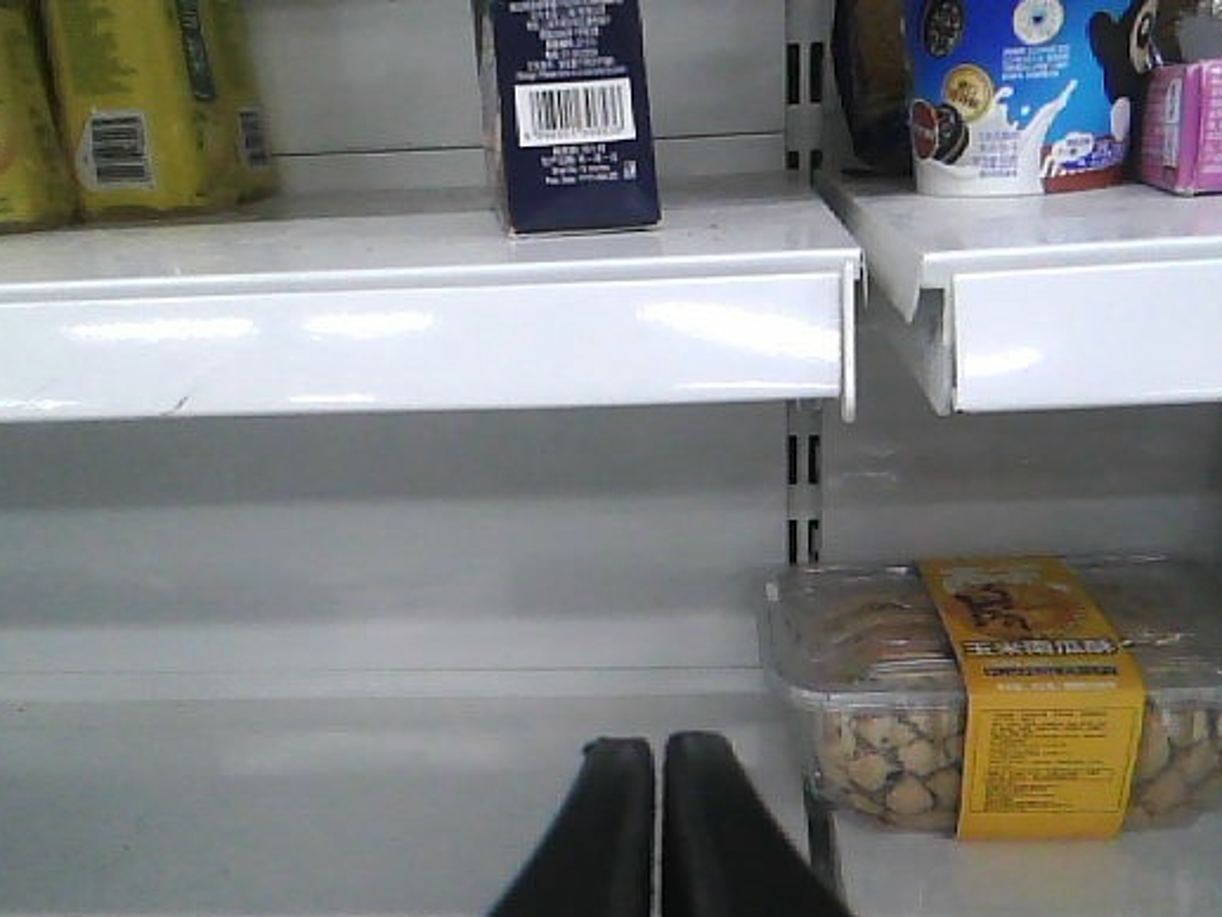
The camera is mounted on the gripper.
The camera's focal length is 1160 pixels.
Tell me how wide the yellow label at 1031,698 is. About 72 millimeters.
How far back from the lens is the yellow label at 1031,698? About 498 millimeters.
